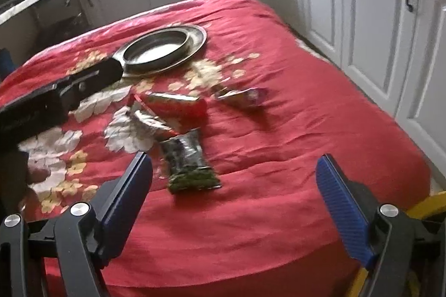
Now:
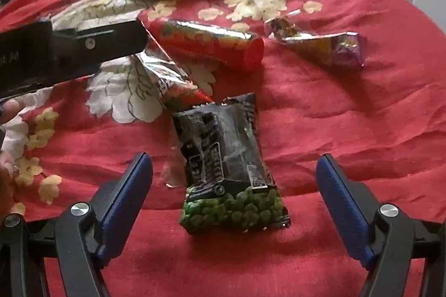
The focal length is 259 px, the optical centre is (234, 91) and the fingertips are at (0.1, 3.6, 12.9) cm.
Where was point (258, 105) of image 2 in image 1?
[203, 134]
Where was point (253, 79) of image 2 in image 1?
[201, 121]
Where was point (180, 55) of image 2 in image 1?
[160, 113]
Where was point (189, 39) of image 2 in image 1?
[164, 103]
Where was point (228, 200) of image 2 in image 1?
[189, 174]
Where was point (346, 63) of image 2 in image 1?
[252, 105]
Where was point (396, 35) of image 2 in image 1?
[289, 82]
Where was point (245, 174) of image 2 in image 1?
[196, 162]
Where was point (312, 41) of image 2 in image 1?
[234, 95]
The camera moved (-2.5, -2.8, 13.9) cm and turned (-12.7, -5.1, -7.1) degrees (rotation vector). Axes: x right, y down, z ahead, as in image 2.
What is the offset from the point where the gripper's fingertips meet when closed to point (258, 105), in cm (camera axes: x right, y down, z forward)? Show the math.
Same point in image 1: (203, 134)
Lens distortion: small
Without the rotation = (203, 134) rotated by (12.7, 5.1, 7.1) degrees = (225, 74)
Parallax in x = 225 − 258 = -33 px
Pixels from centre = 225 − 234 = -9 px
Depth = (focal length × move right − pixels from centre × move ahead) ÷ parallax = (259 × (-2.5) − (-9) × 13.9) ÷ (-33) = (-647.5 − (-125.1)) ÷ (-33) = -522.4 ÷ (-33) = 15.8 cm
Right of the camera = (x − centre x) × depth ÷ focal length = (258 − 234) × 15.8 ÷ 259 = 1.5 cm
Down from the camera = (y − centre y) × depth ÷ focal length = (105 − 91) × 15.8 ÷ 259 = 0.9 cm
From the fingertips = (right, down, depth) − fingertips = (1.5, 0.9, 15.8) − (0.1, 3.6, 12.9) = (1.4, -2.7, 2.9) cm
Would closing now pinch that exact spot? no
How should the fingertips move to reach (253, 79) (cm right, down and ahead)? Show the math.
Same point in image 1: (201, 121)
Lens distortion: small
Without the rotation = (201, 121) rotated by (12.7, 5.1, 7.1) degrees = (224, 61)
Parallax in x = 224 − 253 = -29 px
Pixels from centre = 224 − 234 = -10 px
Depth = (focal length × move right − pixels from centre × move ahead) ÷ parallax = (259 × (-2.5) − (-10) × 13.9) ÷ (-29) = (-647.5 − (-139)) ÷ (-29) = -508.5 ÷ (-29) = 17.5 cm
Right of the camera = (x − centre x) × depth ÷ focal length = (253 − 234) × 17.5 ÷ 259 = 1.3 cm
Down from the camera = (y − centre y) × depth ÷ focal length = (79 − 91) × 17.5 ÷ 259 = -0.8 cm
From the fingertips = (right, down, depth) − fingertips = (1.3, -0.8, 17.5) − (0.1, 3.6, 12.9) = (1.2, -4.4, 4.6) cm
Would closing now pinch that exact spot? no
